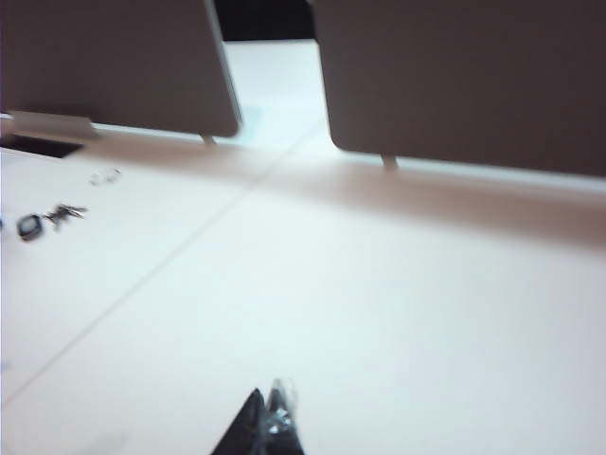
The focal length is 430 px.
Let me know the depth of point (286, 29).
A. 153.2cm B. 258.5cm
A

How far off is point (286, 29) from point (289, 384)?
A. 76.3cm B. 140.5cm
B

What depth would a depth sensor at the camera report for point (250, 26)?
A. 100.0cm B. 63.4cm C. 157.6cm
C

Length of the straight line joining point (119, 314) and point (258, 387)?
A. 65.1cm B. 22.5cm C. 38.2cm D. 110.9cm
B

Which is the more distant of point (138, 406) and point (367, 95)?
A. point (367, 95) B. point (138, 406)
A

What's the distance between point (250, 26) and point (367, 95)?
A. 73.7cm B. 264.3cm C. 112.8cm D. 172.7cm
C

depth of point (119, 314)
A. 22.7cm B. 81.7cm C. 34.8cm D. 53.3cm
D

